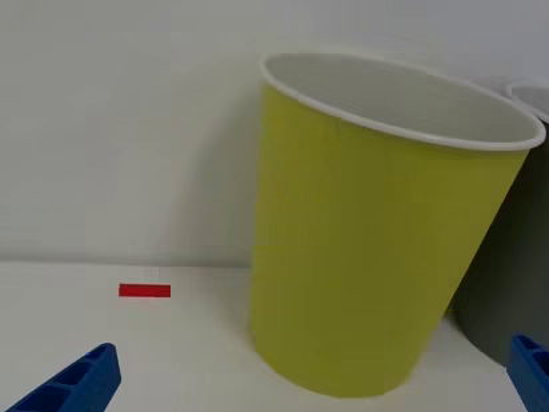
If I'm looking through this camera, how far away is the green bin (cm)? 34.4 cm.
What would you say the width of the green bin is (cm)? 16.9 cm.
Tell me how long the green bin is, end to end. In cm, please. 27.5 cm.
